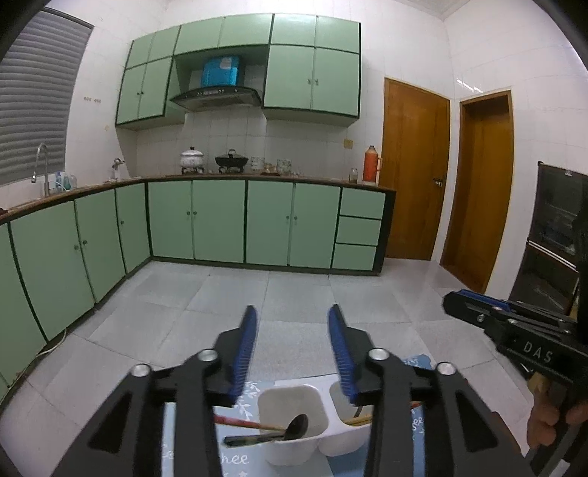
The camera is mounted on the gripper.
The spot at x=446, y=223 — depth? 2.31 metres
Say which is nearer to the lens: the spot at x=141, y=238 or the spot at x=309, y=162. the spot at x=141, y=238
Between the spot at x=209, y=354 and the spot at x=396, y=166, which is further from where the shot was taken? the spot at x=396, y=166
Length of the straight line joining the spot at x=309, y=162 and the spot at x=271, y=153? 0.38 metres
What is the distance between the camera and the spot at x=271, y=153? 2.17 metres
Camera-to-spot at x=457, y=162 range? 2.06 metres
